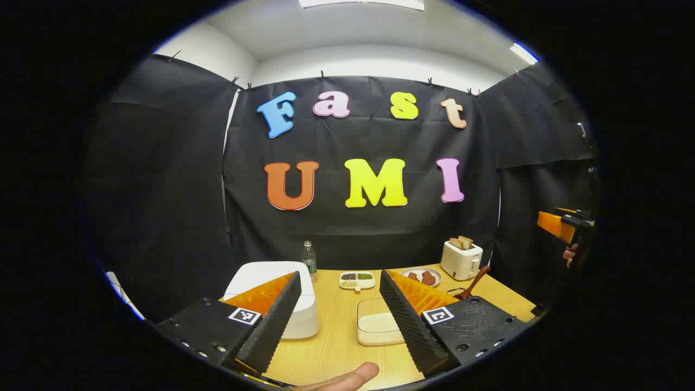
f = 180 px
As the crow flies, the divided dish at <357, 280> to the plastic bottle at <309, 259> is 23 cm.
The camera's distance to the divided dish at <357, 280> comes out to 66 cm.
Between the spot at pixel <360, 101> and the plastic bottle at <309, 259>, the nearer to the camera turns out to be the plastic bottle at <309, 259>.
Going straight from the spot at pixel <301, 160> to the spot at pixel <360, 101> covers 55 cm.
Weighing the spot at pixel <332, 322> against the spot at pixel <257, 245> for camera distance, the nearer is the spot at pixel <332, 322>.
The distance from the camera to the spot at pixel <378, 71> is 95 cm.
